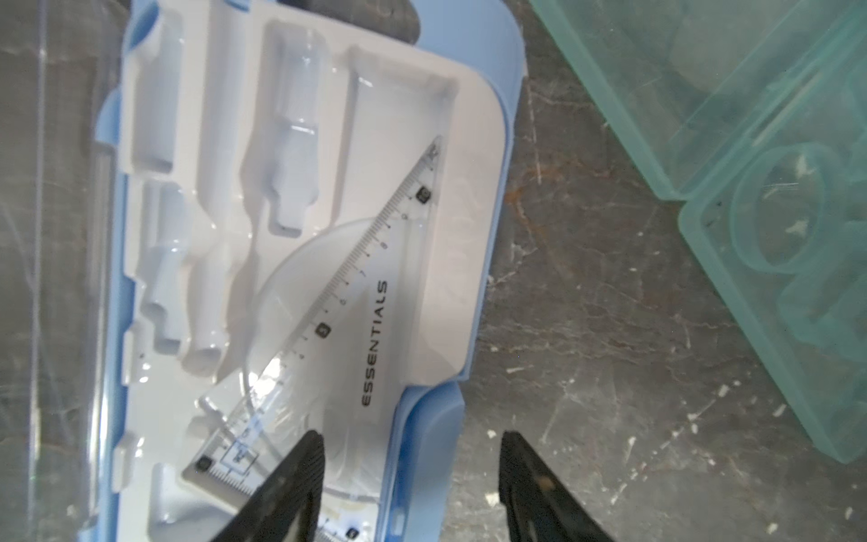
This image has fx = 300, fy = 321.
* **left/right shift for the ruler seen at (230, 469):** 6 cm left
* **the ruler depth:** 9 cm
